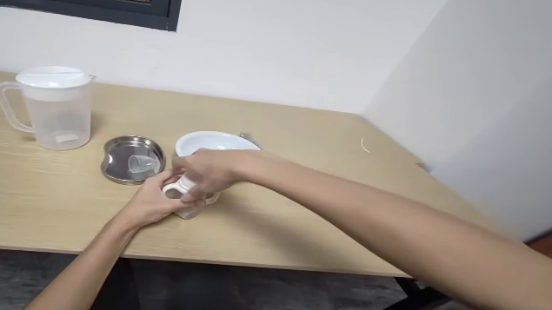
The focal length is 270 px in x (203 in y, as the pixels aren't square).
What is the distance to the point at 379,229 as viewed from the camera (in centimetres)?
28.4

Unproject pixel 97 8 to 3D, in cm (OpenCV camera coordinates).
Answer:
(-55.7, -62.6, 68.5)

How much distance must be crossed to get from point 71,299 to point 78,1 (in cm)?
102.4

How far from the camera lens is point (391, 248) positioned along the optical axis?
28.2cm

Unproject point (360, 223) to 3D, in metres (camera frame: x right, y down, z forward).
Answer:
(0.070, 0.079, 0.289)

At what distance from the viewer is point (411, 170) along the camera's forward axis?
3.077 feet

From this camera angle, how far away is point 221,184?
1.132 feet

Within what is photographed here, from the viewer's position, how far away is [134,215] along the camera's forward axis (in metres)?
0.373

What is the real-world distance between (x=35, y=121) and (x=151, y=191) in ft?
1.123

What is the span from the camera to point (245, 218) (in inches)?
20.36

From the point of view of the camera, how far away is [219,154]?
35.0 cm

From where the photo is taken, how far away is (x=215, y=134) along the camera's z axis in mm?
611

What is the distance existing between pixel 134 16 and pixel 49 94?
55.7 cm

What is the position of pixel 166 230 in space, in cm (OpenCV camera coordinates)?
(-18.0, 16.9, 44.5)

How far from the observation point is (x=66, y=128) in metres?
0.497

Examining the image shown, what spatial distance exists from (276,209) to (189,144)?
9.73 inches
